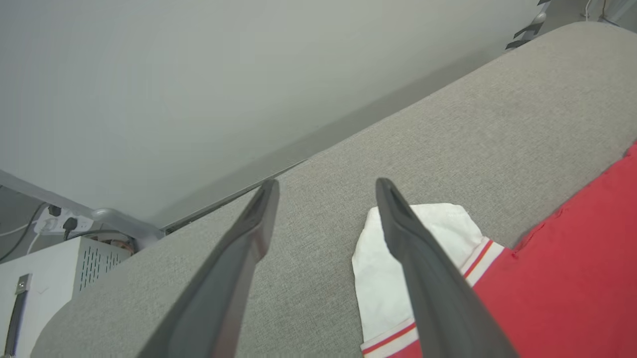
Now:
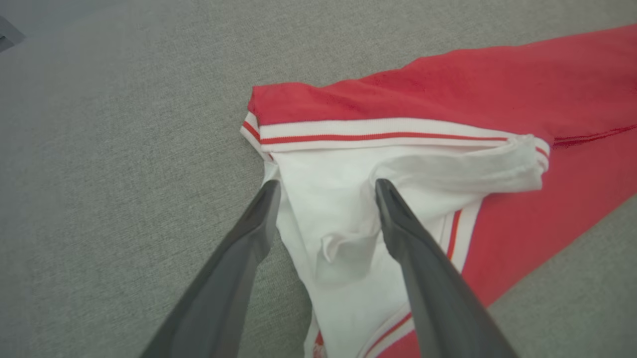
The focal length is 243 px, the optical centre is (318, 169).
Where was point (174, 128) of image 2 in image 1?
out of view
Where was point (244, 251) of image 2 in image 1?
on the gripper
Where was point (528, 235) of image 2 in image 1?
out of view
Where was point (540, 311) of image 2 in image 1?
out of view
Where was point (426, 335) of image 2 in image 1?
on the gripper
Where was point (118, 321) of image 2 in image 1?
out of view
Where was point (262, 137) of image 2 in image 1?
out of view
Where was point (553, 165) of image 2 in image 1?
out of view
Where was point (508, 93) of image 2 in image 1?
out of view
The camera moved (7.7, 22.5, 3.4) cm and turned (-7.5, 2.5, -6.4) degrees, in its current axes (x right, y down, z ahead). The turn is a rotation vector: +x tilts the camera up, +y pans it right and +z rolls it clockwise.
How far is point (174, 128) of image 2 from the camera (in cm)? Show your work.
Same point in image 1: out of view, so can't triangulate
Estimated depth ≈ 17.2 cm
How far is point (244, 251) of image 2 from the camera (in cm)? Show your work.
Same point in image 1: it moves with the camera, so can't triangulate
Estimated depth ≈ 7.2 cm
